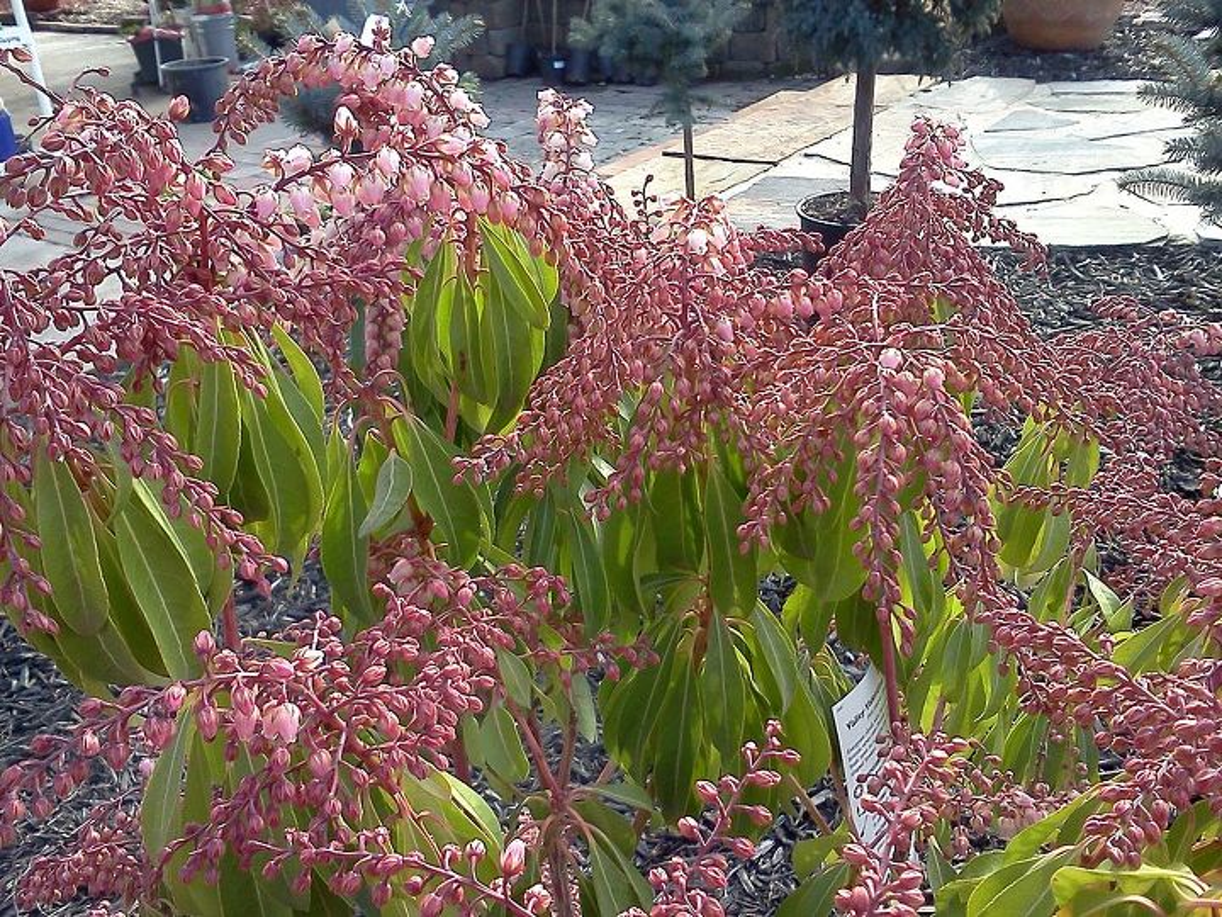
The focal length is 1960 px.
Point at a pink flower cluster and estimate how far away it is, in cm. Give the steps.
Position in the image: (316, 746)
Endpoints: (5, 838), (637, 649)
Apparent size = √((637 - 5)² + (838 - 649)²) = 660 px
True size ≈ 27.7 cm
Distance = focal length × true size / apparent size = 1960 × 27.7 / 660 = 82.3 cm
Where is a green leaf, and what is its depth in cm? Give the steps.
Position in the image: (347, 539)
Endpoints: (336, 430), (353, 625)
Apparent size = √((353 - 336)² + (625 - 430)²) = 196 px
True size ≈ 9.4 cm
Distance = focal length × true size / apparent size = 1960 × 9.4 / 196 = 94.0 cm
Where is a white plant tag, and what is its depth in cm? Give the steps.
Position in the image: (863, 748)
Endpoints: (864, 843), (866, 669)
Apparent size = √((866 - 864)² + (843 - 669)²) = 174 px
True size ≈ 8.6 cm
Distance = focal length × true size / apparent size = 1960 × 8.6 / 174 = 96.9 cm
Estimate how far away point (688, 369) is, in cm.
89.1
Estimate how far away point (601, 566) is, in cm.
96.4
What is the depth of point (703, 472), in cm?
92.7
